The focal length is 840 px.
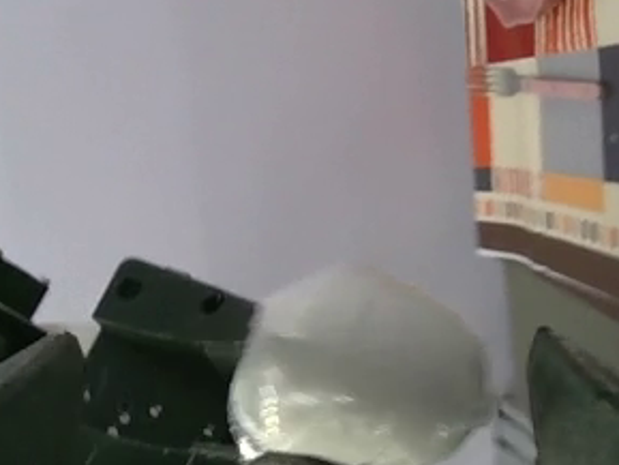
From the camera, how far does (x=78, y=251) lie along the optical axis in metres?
0.791

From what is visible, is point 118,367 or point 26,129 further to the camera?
point 26,129

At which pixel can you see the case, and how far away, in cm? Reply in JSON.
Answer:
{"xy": [360, 369], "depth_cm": 13.1}

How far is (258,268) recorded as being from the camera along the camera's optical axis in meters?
0.814

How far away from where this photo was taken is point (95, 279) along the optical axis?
79.3 centimetres

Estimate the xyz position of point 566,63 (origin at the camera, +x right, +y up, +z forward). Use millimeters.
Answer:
(189, 124, 612)

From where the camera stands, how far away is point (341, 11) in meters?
0.813

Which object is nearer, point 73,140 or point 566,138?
point 566,138

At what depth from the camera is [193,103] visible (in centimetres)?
79.9

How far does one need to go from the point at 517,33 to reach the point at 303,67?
8.48 inches

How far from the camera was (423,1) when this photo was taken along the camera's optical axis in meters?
0.822

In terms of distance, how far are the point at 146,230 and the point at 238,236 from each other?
0.286ft

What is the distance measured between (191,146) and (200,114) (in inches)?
1.24

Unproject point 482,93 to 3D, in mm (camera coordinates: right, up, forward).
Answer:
(160, 128, 770)

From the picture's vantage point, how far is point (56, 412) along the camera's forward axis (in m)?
0.134

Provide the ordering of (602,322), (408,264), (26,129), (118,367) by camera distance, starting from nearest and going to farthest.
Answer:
1. (118,367)
2. (602,322)
3. (26,129)
4. (408,264)

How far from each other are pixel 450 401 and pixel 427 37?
0.733 m

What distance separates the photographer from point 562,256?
660mm
